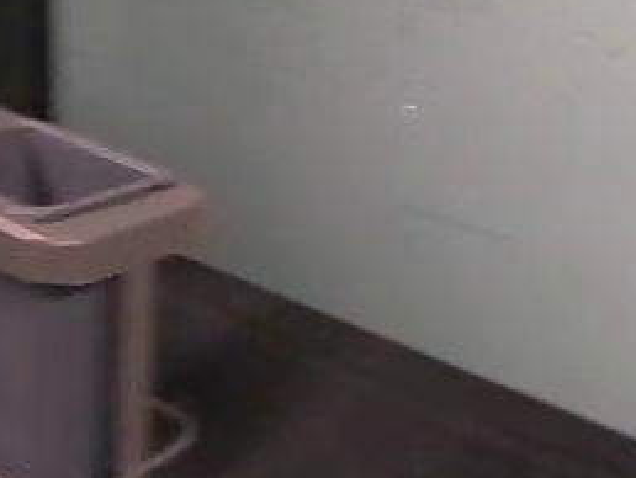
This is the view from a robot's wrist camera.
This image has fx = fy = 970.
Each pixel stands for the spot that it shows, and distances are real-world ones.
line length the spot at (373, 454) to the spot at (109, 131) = 68.2 cm
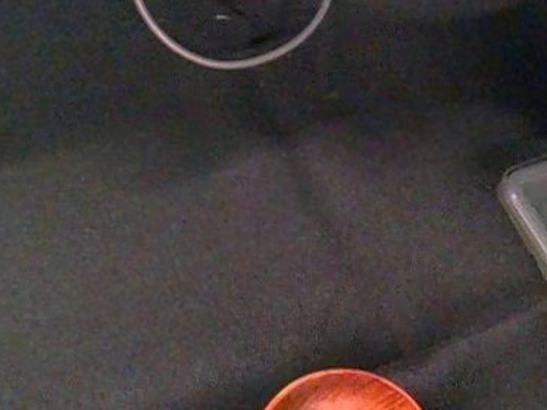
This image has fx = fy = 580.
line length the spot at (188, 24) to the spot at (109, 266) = 13.3 cm
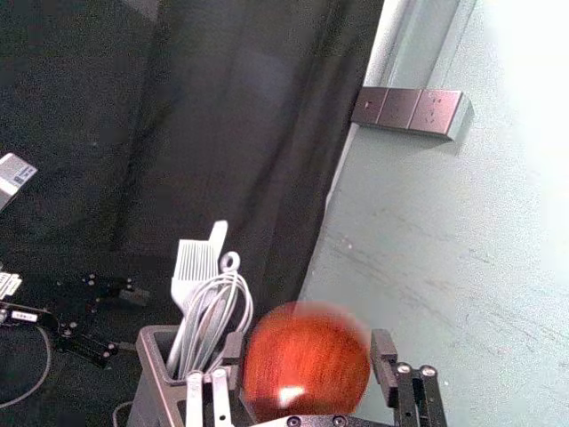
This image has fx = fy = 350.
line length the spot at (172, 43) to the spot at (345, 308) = 70.4 cm
